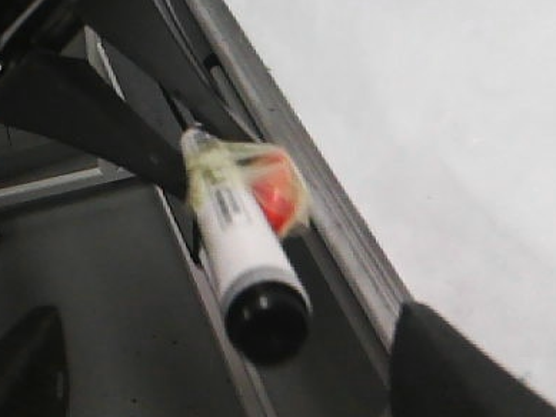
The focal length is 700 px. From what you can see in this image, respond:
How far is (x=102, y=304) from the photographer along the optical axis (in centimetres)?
129.5

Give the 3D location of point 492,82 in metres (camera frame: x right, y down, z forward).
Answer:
(0.085, -0.051, 0.282)

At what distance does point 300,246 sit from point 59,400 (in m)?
0.263

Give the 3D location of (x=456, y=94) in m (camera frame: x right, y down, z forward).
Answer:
(0.073, -0.047, 0.291)

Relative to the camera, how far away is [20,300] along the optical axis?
1284mm

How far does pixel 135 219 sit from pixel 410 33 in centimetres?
116.7

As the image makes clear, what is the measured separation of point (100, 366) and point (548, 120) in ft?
3.561

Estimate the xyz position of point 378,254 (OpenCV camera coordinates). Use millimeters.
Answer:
(42, 19, 298)

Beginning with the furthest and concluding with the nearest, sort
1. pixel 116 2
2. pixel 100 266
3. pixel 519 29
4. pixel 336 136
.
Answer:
pixel 100 266
pixel 336 136
pixel 519 29
pixel 116 2

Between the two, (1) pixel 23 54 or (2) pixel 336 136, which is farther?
(2) pixel 336 136

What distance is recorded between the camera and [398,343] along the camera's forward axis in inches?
4.39

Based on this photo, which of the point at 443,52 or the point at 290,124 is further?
the point at 290,124

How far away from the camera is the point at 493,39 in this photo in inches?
11.25

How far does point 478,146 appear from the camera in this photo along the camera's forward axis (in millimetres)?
281

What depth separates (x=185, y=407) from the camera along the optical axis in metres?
1.188

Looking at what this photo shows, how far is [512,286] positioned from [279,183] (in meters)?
0.124

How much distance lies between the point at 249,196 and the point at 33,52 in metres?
0.081

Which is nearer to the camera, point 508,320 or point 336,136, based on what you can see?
point 508,320

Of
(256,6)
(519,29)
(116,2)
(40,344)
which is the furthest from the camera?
(256,6)

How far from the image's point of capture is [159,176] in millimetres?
202

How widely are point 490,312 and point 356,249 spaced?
6.2 cm

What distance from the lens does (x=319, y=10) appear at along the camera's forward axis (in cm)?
34.5

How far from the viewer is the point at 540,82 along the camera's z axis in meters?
0.271
